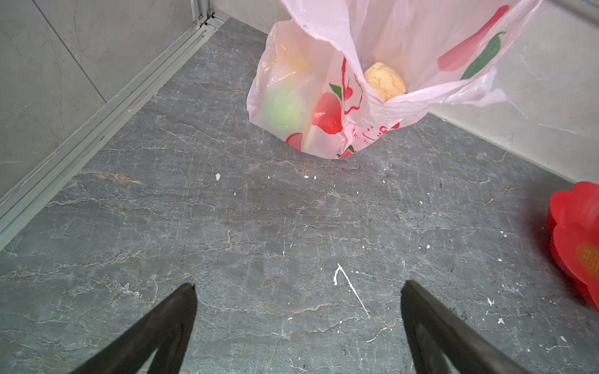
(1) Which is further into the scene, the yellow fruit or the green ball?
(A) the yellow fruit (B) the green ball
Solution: A
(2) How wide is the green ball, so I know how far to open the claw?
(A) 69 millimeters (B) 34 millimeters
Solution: A
